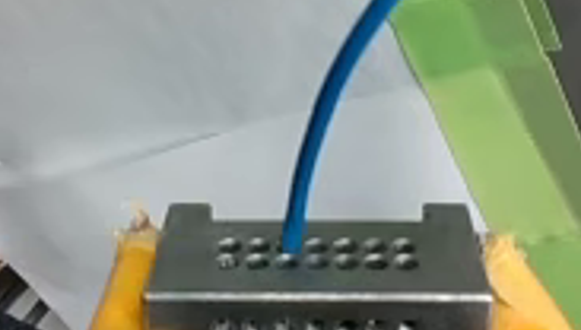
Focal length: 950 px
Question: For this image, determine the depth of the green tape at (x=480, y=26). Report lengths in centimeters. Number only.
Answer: 26.3

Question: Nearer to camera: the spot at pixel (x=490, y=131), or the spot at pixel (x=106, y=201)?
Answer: spot at pixel (x=490, y=131)

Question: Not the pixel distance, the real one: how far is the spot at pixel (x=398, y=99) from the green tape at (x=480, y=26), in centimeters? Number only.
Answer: 3.8

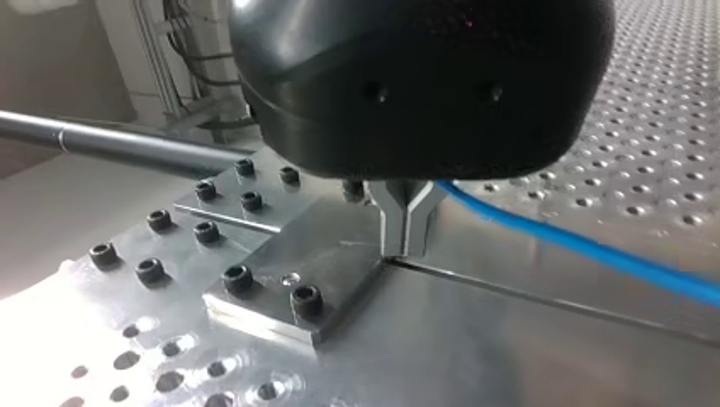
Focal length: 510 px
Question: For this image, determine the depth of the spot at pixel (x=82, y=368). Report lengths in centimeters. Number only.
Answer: 16.2

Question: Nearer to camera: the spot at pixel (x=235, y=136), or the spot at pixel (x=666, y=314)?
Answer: spot at pixel (x=666, y=314)

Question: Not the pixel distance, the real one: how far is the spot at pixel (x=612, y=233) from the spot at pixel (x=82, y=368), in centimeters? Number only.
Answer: 19.2

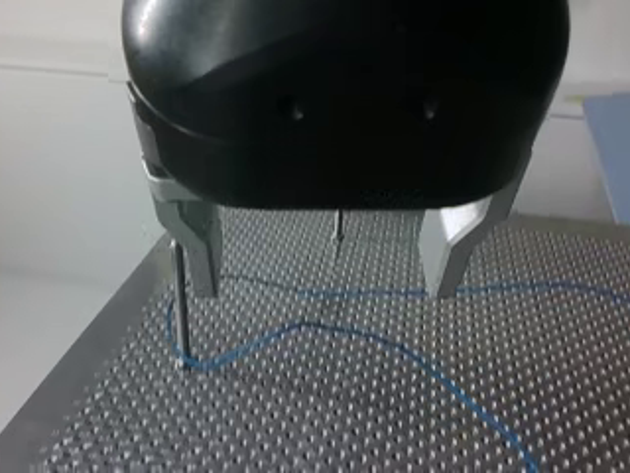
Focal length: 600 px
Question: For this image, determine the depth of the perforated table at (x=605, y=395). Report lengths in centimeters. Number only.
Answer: 63.6

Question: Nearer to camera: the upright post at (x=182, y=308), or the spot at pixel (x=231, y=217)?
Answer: upright post at (x=182, y=308)

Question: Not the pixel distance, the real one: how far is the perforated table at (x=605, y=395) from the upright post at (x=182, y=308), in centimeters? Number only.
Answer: 44.6

